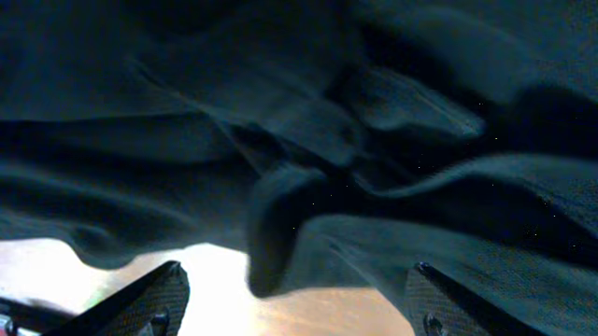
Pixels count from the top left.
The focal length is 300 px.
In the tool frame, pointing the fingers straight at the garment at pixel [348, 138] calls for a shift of 1.9 cm to the right and 3.3 cm up.
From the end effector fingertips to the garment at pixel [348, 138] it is 5.3 cm.
